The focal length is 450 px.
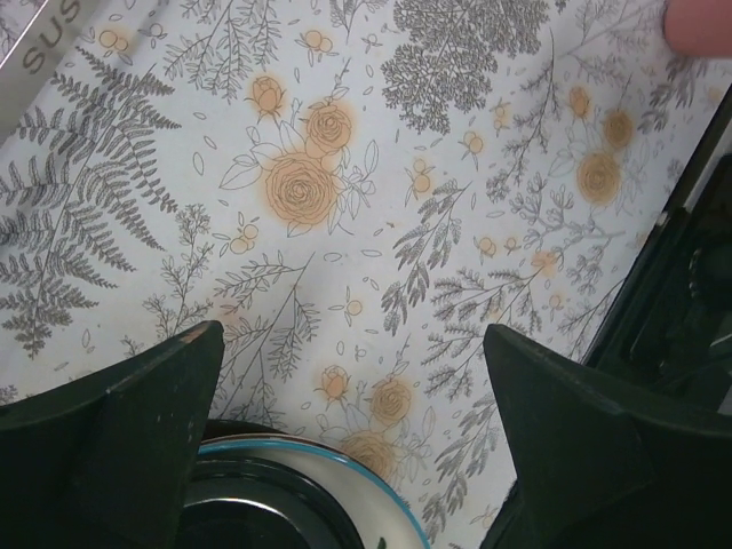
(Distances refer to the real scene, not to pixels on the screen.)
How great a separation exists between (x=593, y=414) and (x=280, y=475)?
6.38 inches

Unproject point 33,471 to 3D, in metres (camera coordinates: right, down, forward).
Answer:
(-0.047, 0.028, 0.064)

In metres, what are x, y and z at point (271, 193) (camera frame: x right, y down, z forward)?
(-0.049, -0.049, 0.257)

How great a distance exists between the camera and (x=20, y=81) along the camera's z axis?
168 mm

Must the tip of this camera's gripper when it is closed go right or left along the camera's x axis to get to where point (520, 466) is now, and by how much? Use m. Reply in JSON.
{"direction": "right", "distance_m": 0.045}

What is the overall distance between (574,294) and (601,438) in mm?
268

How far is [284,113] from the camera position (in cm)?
25.8

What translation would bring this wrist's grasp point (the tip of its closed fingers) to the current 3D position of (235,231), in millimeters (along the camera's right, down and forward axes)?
(-67, -44, 102)

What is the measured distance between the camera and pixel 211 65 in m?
0.245

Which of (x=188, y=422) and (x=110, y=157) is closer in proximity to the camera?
(x=188, y=422)

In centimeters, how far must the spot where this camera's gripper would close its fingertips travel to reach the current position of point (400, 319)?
13.7

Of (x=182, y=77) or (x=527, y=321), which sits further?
(x=527, y=321)

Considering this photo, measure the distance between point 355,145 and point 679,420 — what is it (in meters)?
0.231

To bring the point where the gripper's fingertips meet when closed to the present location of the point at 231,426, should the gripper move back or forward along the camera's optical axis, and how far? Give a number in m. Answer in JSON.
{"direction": "forward", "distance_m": 0.083}

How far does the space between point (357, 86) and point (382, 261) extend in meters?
0.107

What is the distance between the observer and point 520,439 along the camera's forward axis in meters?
0.118

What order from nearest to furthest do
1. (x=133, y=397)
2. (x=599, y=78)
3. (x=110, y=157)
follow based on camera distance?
(x=133, y=397) → (x=110, y=157) → (x=599, y=78)

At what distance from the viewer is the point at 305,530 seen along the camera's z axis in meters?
0.215

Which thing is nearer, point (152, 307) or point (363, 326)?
point (152, 307)

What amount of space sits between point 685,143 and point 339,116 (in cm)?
28.3

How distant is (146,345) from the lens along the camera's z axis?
9.45 inches

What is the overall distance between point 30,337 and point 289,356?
0.132 metres

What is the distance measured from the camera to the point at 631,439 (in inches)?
2.77

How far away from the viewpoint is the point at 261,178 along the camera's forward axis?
0.255 meters

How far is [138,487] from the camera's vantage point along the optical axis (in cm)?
9.5

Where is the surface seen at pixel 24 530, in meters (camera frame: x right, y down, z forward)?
(-0.049, 0.037, 0.066)

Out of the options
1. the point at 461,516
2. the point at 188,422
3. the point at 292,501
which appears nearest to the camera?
the point at 188,422
